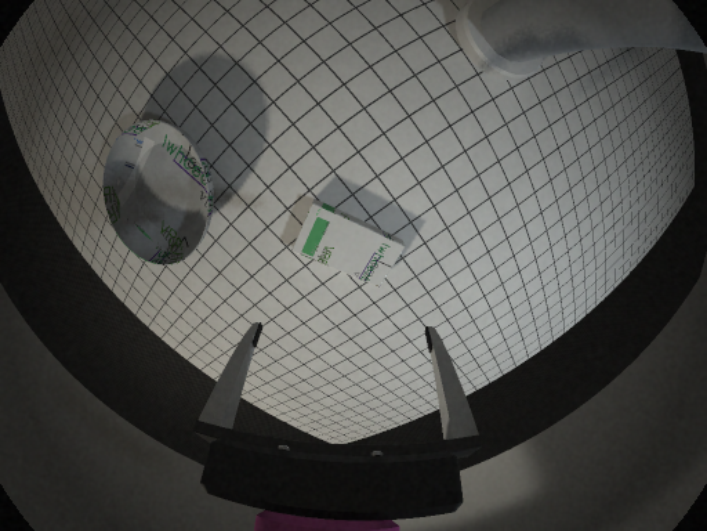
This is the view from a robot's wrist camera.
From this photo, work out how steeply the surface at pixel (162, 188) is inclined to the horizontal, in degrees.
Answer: 0
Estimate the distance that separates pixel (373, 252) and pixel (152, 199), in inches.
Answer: 9.5
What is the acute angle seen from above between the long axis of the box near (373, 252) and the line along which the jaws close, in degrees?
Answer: 27
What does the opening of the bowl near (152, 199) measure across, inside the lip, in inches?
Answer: 5.5
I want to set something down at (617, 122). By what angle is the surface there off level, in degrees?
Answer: 0
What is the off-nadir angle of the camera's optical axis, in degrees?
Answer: 29
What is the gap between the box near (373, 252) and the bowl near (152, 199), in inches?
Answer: 3.2
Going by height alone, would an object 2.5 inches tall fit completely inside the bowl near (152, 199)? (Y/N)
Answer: N
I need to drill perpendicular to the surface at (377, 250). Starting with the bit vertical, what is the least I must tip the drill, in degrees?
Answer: 0
